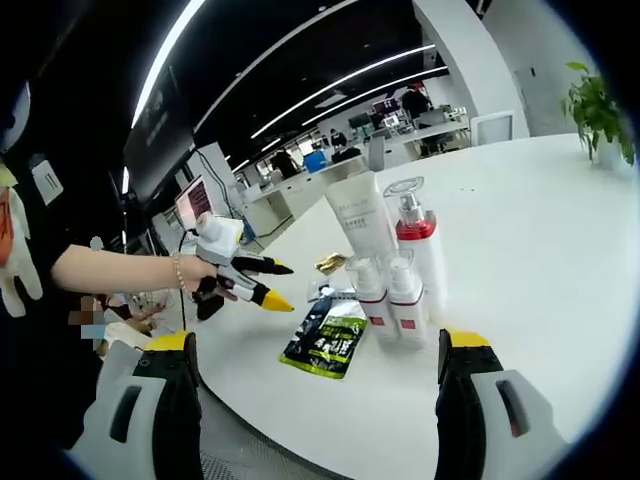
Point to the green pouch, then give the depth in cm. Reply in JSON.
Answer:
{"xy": [328, 338], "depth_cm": 27.6}

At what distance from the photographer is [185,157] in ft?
1.830

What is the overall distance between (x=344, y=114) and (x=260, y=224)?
394.7 centimetres

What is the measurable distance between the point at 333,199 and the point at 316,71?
4.492 meters

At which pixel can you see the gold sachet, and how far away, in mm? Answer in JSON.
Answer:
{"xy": [332, 263], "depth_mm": 468}

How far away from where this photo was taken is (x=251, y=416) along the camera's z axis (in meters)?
0.196

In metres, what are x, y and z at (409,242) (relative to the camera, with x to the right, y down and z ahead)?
(0.087, 0.002, 0.187)

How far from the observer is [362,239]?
222 mm

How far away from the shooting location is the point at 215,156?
3966 mm

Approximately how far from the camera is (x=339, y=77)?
3773 mm

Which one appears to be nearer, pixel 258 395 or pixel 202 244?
pixel 258 395

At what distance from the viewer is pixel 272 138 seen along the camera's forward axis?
522.9cm

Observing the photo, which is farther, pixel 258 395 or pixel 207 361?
pixel 207 361

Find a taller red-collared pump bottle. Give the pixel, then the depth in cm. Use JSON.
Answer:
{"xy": [420, 245], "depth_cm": 18.1}

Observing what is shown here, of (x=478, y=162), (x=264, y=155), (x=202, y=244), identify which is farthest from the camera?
(x=264, y=155)

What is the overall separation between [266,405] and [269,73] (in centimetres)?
405.9

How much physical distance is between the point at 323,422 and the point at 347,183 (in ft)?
0.841

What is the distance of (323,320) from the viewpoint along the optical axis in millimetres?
314

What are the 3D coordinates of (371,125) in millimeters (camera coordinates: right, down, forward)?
(1393, -2956, 4717)

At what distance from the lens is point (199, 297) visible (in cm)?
54.9

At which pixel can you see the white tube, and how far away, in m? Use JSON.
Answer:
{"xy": [362, 215], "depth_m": 0.211}
